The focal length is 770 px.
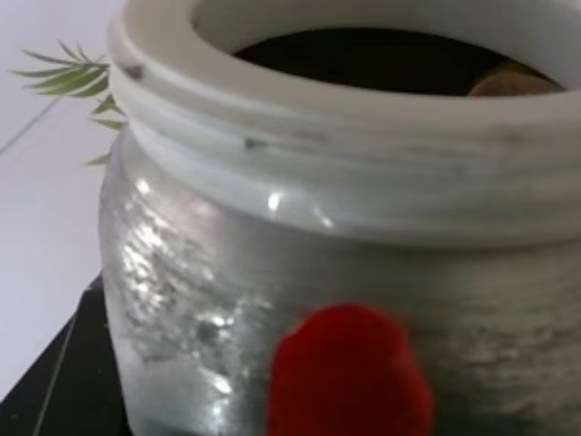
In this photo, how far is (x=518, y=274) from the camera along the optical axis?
54 mm

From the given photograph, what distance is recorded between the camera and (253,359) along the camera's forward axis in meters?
0.056

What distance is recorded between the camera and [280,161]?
2.07 inches

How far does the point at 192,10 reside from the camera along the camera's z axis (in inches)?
2.47

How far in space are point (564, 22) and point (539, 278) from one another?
25 mm

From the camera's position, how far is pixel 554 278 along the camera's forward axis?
0.181 ft

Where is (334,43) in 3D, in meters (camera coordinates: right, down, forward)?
(0.004, -0.017, 0.073)

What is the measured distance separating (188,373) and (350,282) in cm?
1.4

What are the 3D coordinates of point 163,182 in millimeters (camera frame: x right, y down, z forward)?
(-10, -3, 57)

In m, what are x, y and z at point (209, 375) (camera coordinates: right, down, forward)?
(-0.006, 0.012, 0.057)

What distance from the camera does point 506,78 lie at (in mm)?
72

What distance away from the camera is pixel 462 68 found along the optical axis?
74 millimetres

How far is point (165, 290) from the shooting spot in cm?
5.8

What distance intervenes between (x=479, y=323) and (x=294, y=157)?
18 millimetres

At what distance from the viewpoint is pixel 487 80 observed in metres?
0.073

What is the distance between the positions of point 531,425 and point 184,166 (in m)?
0.032
